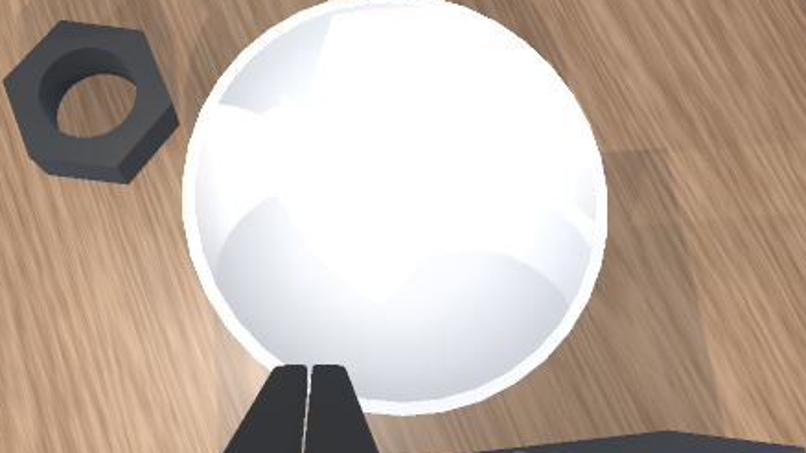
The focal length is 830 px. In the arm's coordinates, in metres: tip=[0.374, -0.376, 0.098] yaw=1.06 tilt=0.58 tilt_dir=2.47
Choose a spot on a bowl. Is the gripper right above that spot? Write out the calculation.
Bowl: at (396, 201)
Spot straight below the gripper: (301, 377)
Error right in the image: about 0.027 m
Error up in the image: about 0.047 m
Image right, in the arm's axes = (cos(yaw), sin(yaw)) = (cos(1.06), sin(1.06)) = (0.489, 0.872)
Image up, in the arm's axes = (-sin(yaw), cos(yaw)) = (-0.872, 0.489)
Move = error right * image right + error up * image up = 0.027 * (0.489, 0.872) + 0.047 * (-0.872, 0.489) = (-0.028, 0.047) m
Target = tip + move = (0.374, -0.376) + (-0.028, 0.047) = (0.346, -0.329) m
Distance to move = sqrt((-0.028)^2 + 0.047^2) = 0.055 m
Lined up (within 0.02 m)? 0.055 >= 0.02, so no
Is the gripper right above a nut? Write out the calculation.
Nut: at (67, 69)
Spot straight below the gripper: (301, 377)
Error right in the image: about -0.065 m
Error up in the image: about 0.082 m
Image right, in the arm's axes = (cos(yaw), sin(yaw)) = (cos(1.06), sin(1.06)) = (0.489, 0.872)
Image up, in the arm's axes = (-sin(yaw), cos(yaw)) = (-0.872, 0.489)
Move = error right * image right + error up * image up = -0.065 * (0.489, 0.872) + 0.082 * (-0.872, 0.489) = (-0.103, -0.017) m
Target = tip + move = (0.374, -0.376) + (-0.103, -0.017) = (0.271, -0.393) m
Distance to move = sqrt((-0.103)^2 + (-0.017)^2) = 0.104 m
Lined up (within 0.02 m)? 0.104 >= 0.02, so no
